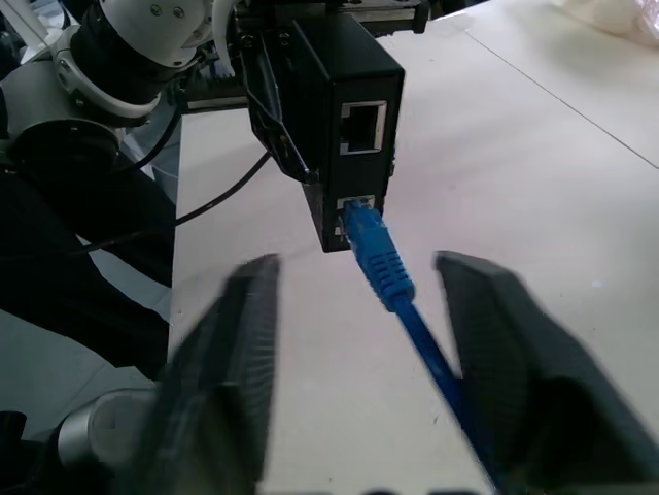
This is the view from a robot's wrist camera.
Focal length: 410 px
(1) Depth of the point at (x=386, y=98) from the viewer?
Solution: roughly 0.107 m
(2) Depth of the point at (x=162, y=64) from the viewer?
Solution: roughly 0.218 m
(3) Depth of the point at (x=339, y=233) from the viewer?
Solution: roughly 0.134 m
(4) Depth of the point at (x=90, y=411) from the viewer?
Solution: roughly 0.412 m
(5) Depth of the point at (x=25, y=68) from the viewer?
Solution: roughly 0.245 m
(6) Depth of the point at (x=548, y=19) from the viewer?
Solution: roughly 0.481 m
